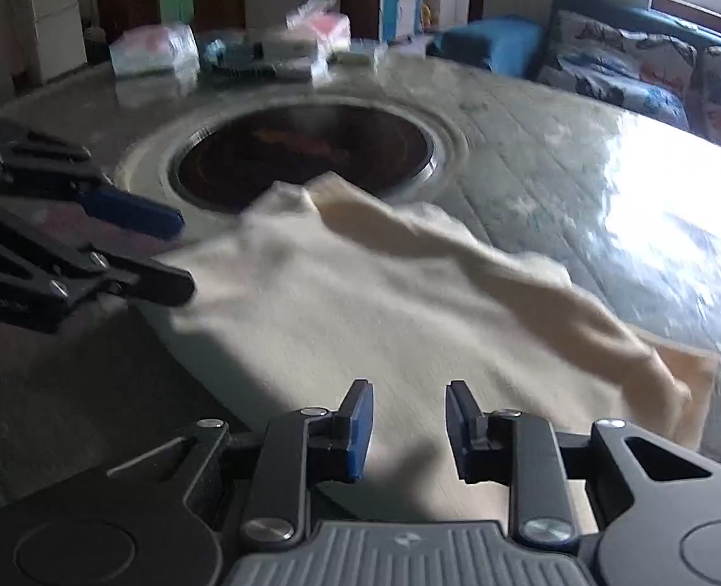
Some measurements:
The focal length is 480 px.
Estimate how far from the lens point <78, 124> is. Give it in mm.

496 millimeters

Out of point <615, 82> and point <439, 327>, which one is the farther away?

point <615, 82>

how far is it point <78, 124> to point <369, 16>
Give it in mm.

2468 millimeters

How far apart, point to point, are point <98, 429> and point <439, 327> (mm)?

169 millimeters

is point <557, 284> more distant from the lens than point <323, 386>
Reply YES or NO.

YES

